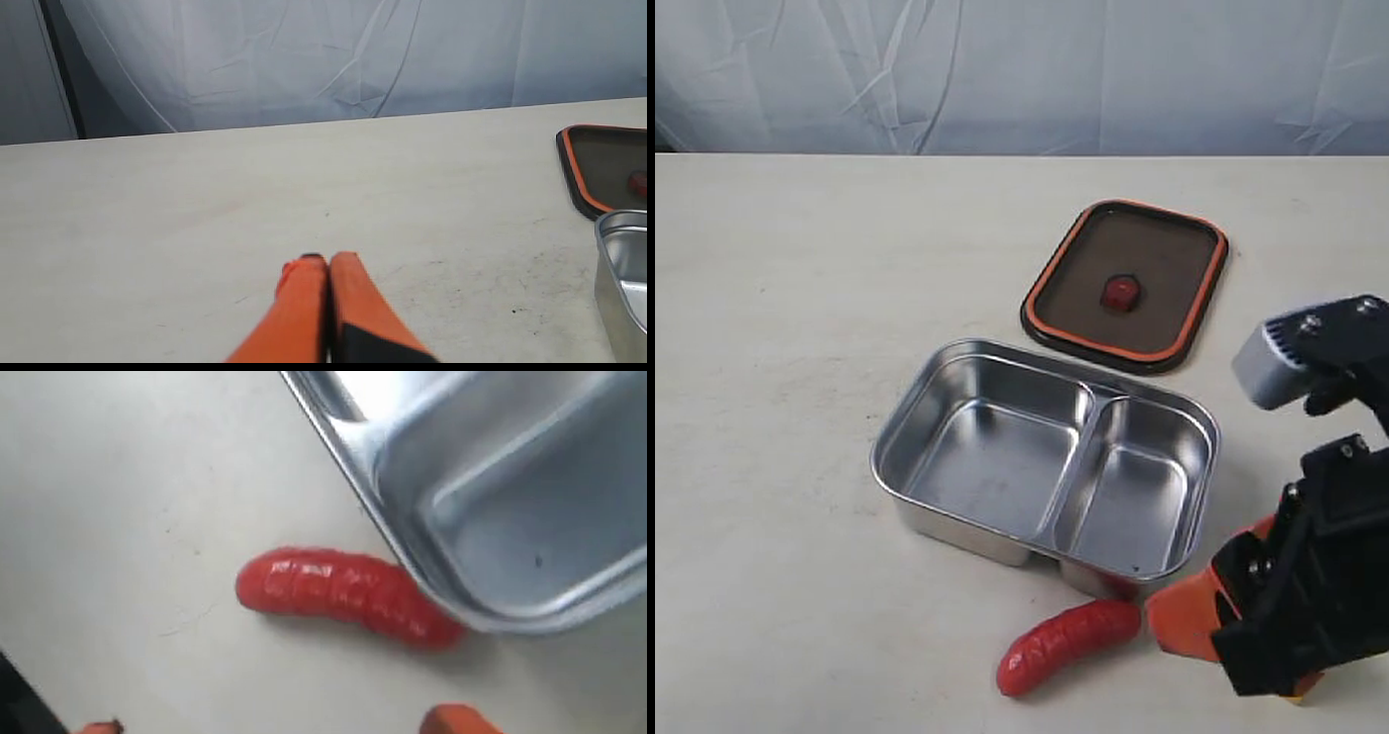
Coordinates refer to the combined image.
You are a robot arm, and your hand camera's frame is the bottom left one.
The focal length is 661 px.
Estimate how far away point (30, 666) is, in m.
0.334
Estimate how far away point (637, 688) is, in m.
0.233
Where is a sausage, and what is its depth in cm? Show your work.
Pixel: (345, 594)
Opposite edges: (346, 622), (362, 554)
Apparent size = √((362 - 346)² + (622 - 554)²) = 70 px
True size ≈ 2.7 cm
Depth = focal length · true size / apparent size = 661 · 2.7 / 70 = 25.5 cm
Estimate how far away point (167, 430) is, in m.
0.328
